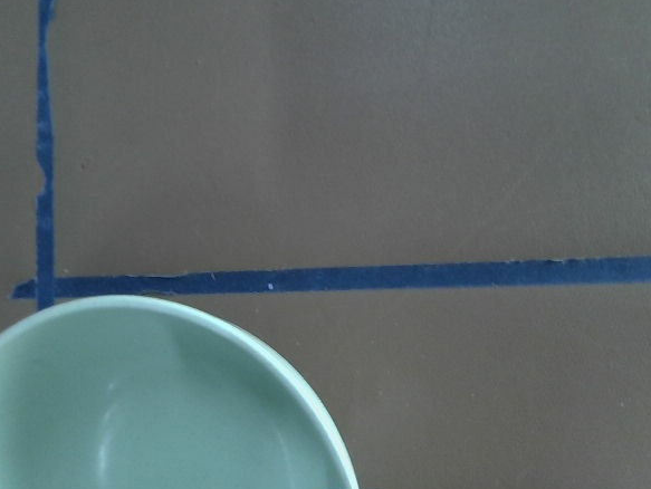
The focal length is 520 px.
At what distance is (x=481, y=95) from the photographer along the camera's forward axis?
0.708 feet

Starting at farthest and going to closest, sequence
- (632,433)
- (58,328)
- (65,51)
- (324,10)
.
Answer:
(65,51) > (324,10) > (632,433) > (58,328)

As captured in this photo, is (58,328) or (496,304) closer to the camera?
(58,328)

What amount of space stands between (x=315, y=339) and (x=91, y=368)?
0.089 metres

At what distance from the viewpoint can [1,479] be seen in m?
0.174

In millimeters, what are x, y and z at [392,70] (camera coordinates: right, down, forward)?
(29, -75, 223)

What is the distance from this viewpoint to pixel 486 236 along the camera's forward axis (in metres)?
0.212

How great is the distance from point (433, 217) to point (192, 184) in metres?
0.109

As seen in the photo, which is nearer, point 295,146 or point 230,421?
point 230,421

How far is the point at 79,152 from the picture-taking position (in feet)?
0.812

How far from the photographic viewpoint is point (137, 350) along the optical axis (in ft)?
0.605

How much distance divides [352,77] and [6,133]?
17.5 cm

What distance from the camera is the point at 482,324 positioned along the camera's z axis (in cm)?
21.1

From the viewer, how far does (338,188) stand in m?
0.224

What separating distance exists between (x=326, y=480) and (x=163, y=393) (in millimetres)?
69

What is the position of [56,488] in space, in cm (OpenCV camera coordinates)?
(-9.6, 8.7, 18.1)

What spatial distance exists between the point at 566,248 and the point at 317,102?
0.394 feet

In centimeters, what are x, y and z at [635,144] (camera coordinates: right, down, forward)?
(12.2, -3.9, 20.4)

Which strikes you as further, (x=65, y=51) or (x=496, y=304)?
(x=65, y=51)

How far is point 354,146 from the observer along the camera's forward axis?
22.4 cm

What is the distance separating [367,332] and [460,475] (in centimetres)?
6.7

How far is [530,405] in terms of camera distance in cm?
20.6

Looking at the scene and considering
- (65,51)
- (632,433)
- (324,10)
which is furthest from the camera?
(65,51)
